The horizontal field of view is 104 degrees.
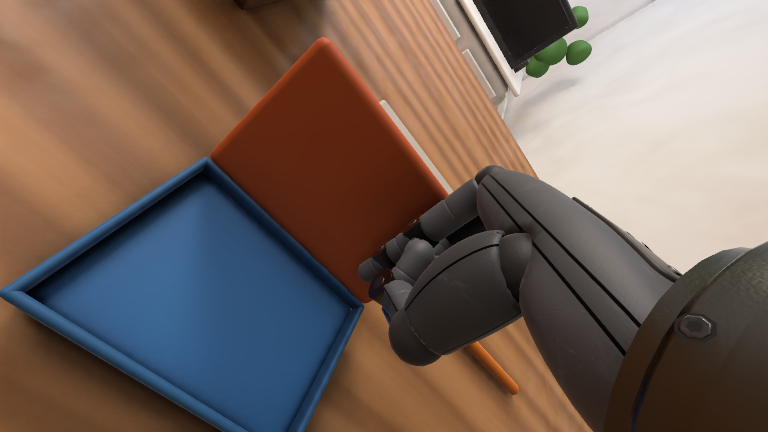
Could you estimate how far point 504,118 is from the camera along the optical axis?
2.939 m

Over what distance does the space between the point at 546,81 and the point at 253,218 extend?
346.9cm

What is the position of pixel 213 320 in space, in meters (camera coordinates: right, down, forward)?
(-0.082, 0.050, 0.146)

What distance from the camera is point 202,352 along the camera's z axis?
13.9 centimetres

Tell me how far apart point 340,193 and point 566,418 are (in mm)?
460

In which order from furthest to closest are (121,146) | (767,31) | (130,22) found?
(767,31), (130,22), (121,146)

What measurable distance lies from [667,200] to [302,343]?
1510mm

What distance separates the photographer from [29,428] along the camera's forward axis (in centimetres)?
10.8

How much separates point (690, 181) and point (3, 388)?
66.43 inches

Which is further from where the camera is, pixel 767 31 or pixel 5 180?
pixel 767 31

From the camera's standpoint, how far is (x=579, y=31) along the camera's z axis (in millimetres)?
2985

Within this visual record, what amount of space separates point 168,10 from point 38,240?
0.516ft

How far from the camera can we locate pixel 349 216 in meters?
0.167

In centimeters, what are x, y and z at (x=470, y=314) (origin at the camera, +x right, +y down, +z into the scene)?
(2.2, 2.5, 7.8)

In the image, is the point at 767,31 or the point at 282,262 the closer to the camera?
the point at 282,262

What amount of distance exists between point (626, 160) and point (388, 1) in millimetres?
1558

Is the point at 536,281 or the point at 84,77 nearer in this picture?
the point at 536,281

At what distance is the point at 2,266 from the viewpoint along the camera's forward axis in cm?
11.5

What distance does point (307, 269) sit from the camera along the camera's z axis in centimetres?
19.1

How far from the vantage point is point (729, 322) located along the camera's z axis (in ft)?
0.121

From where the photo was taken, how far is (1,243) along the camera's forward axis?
0.384 feet

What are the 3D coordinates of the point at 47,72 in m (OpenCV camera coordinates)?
(-0.158, -0.067, 0.142)

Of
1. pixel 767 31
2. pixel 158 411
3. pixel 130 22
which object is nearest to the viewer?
pixel 158 411
